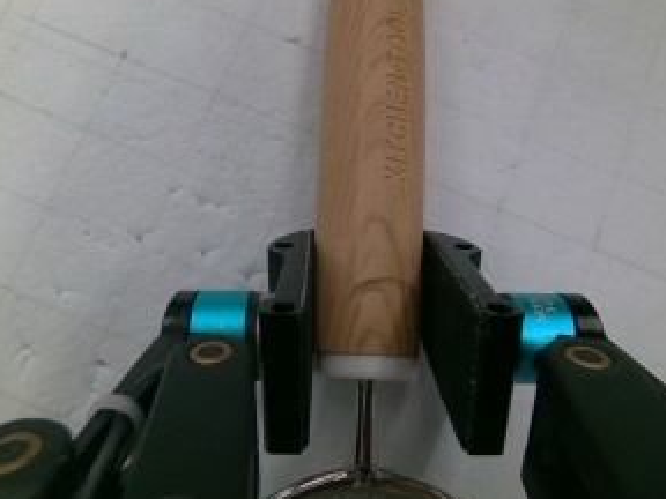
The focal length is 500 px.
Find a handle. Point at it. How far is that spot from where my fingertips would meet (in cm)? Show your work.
Where the fingertips would meet: pixel (367, 280), depth ≈ 11.2 cm
Handle: pixel (371, 188), depth ≈ 8.3 cm
Forward = object depth − fingertip depth = 8.3 − 11.2 = -2.9 cm
Right of the fingertips ≈ -0.2 cm
Down from the fingertips ≈ -1.7 cm
Distance = √(forward² + right² + down²) = √((-2.9)² + (-0.2)² + (-1.7)²) = 3.4 cm
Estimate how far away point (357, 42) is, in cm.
8.9
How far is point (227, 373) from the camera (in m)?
0.061
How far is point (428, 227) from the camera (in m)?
0.114
